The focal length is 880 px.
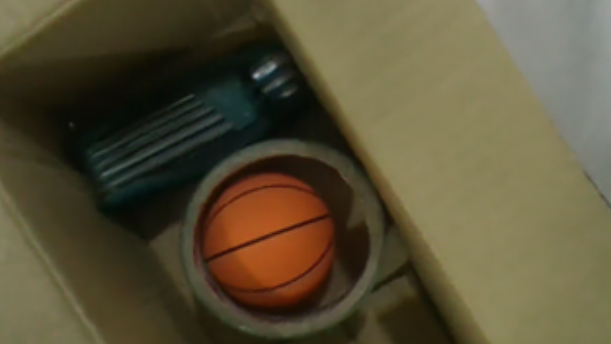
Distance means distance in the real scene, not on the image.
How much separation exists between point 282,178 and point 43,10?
0.129 metres

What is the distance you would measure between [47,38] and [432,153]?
0.454 feet

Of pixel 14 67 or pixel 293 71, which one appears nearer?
pixel 14 67

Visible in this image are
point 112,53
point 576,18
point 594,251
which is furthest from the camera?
point 576,18

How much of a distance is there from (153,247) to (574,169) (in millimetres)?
228

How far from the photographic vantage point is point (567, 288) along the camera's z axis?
27.2cm

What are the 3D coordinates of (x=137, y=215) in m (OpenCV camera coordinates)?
(-0.081, 0.021, 0.428)

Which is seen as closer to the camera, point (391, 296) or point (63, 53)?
point (63, 53)

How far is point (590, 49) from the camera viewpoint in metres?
0.431

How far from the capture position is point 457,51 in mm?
275

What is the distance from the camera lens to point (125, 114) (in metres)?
0.398

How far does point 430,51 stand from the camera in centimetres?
27.8

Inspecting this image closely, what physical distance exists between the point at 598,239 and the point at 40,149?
217 millimetres

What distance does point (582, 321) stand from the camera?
10.69 inches

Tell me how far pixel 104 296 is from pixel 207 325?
4.38 inches

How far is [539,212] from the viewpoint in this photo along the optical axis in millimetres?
271

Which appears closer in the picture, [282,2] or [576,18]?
[282,2]

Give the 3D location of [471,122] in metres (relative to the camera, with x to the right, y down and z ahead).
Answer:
(0.052, -0.016, 0.276)

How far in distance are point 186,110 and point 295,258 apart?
85mm

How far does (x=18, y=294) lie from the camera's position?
28.5 centimetres

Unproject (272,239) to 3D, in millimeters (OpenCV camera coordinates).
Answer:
(-14, 28, 370)

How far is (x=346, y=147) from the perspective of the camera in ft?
1.384

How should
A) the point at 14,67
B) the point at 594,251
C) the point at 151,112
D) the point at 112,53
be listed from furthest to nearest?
the point at 151,112 → the point at 112,53 → the point at 14,67 → the point at 594,251
